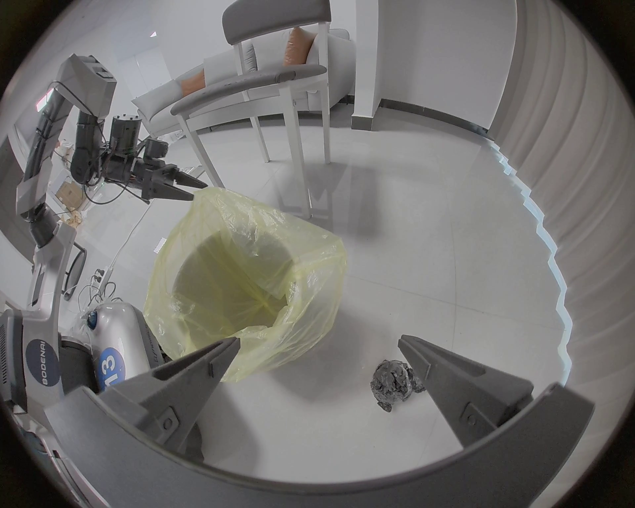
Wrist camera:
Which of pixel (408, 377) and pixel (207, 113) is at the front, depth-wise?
pixel (408, 377)
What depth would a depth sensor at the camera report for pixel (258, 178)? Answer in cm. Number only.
76.1
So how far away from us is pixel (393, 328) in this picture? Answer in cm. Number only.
39.5
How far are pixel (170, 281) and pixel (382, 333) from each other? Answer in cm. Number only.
46.5
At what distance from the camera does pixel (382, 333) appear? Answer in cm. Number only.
39.2
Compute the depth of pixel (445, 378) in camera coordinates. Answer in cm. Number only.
5.0
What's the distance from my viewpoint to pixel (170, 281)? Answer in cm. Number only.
22.8
